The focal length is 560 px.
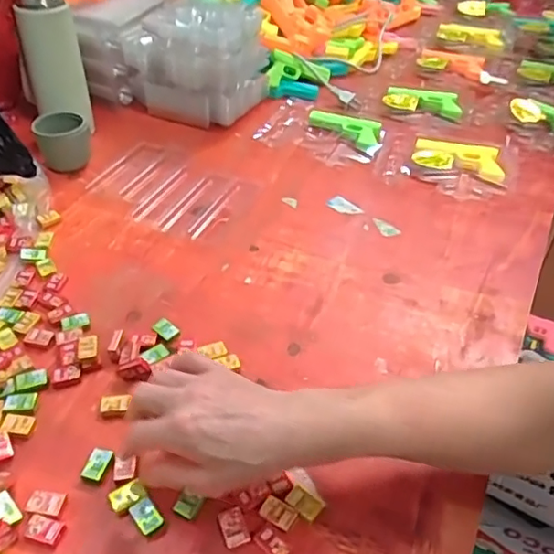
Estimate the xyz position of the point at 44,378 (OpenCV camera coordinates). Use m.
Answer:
(-0.207, 0.090, 0.498)

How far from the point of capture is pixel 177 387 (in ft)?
1.317

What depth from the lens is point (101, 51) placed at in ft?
2.638

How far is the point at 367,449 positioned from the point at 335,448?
0.068ft

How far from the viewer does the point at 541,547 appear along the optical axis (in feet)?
3.082

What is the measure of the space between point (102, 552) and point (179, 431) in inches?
4.52

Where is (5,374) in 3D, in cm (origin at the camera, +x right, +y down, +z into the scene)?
(-23.8, 8.5, 49.2)

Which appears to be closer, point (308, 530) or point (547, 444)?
point (547, 444)

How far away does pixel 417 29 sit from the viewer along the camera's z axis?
107.3 centimetres

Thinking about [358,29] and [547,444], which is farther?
[358,29]

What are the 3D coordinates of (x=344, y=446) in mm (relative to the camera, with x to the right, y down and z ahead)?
(45, 112, 372)

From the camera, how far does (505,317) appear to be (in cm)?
55.6

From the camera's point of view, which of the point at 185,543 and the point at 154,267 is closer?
the point at 185,543

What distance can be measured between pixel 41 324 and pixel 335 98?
1.829ft

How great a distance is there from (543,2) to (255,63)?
71.5cm

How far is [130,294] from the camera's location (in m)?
0.582

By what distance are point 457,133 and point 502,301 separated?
0.330 m

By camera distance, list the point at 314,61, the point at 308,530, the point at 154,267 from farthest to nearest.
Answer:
the point at 314,61 → the point at 154,267 → the point at 308,530

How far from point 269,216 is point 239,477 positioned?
37.5 cm

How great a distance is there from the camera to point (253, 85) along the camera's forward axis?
841 mm

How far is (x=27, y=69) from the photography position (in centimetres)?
76.5

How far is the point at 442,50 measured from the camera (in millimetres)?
965

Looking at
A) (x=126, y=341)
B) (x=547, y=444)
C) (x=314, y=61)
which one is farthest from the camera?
(x=314, y=61)
